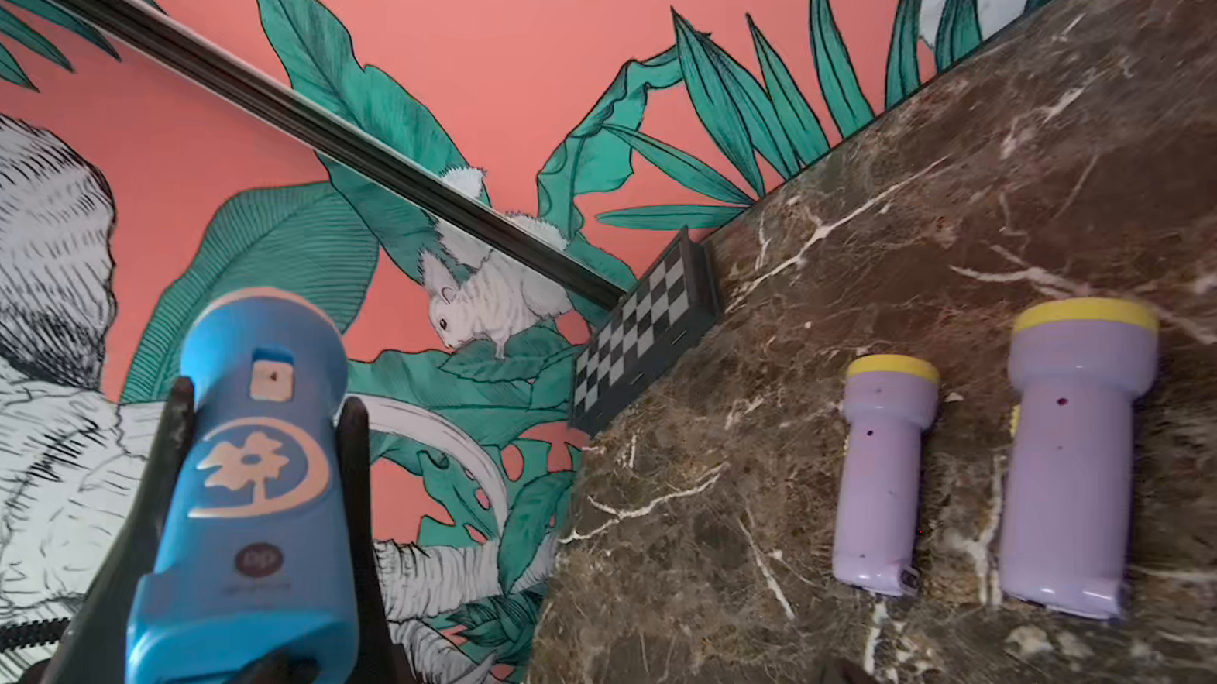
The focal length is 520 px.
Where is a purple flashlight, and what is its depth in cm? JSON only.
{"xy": [1081, 366], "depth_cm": 21.4}
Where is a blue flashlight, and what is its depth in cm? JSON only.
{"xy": [250, 586], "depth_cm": 9.1}
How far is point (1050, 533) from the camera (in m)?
0.205
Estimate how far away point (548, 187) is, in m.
0.688
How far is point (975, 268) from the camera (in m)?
0.302
